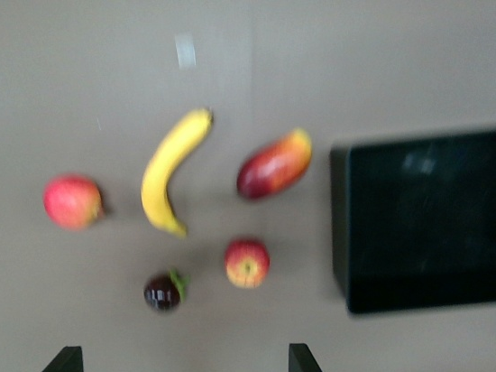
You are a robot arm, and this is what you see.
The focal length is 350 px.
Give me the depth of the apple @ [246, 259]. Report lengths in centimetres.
51.2 cm
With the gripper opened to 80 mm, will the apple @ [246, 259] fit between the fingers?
Yes
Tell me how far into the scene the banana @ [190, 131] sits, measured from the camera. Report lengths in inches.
19.0 in
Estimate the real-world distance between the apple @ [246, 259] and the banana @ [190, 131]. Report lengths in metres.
0.199 m
